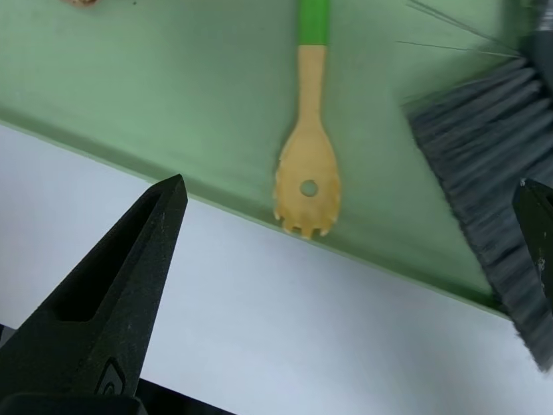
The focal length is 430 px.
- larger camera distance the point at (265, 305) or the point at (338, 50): the point at (265, 305)
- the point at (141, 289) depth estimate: 9.1 centimetres
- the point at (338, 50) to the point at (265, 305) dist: 15.8 centimetres
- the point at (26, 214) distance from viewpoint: 28.2 centimetres
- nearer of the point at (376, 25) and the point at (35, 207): the point at (376, 25)
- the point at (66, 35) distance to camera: 24.7 centimetres
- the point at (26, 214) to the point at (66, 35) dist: 11.3 centimetres
